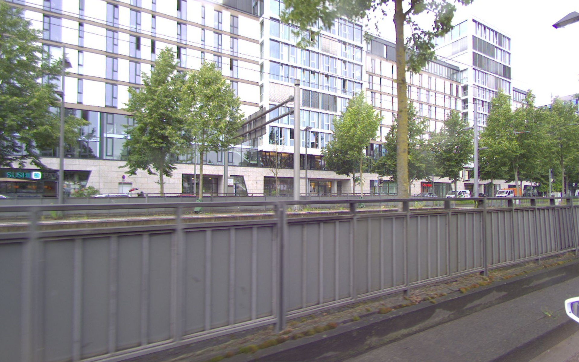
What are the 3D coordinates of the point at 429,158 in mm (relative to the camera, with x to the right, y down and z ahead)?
(17988, -3135, 38691)

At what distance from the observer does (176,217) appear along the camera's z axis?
35.1 feet

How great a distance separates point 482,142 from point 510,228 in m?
28.6

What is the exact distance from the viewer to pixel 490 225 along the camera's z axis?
381 cm

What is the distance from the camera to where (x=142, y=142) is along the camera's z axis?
72.7 feet

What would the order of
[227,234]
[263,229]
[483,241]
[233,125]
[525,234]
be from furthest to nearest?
1. [233,125]
2. [263,229]
3. [227,234]
4. [525,234]
5. [483,241]

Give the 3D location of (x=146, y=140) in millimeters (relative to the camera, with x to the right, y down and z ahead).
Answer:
(-10316, -2943, 21132)

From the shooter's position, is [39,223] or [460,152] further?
[460,152]

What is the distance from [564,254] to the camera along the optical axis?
493cm

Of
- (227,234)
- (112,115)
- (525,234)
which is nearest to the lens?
(525,234)

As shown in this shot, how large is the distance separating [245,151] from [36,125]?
26.5 meters

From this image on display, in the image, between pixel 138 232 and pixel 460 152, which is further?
pixel 460 152

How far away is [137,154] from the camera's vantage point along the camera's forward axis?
24023mm

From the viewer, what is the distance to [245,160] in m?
42.3

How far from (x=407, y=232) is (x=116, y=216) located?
33.4 ft

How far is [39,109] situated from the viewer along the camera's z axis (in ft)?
59.0

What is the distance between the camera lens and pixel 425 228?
122 inches

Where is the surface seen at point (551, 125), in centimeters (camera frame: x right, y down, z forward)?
(2791, -598, 3195)

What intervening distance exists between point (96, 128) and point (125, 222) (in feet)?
93.7

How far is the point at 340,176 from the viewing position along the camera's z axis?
5241cm

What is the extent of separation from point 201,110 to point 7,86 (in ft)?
46.3

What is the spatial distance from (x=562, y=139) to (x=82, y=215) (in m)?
42.7
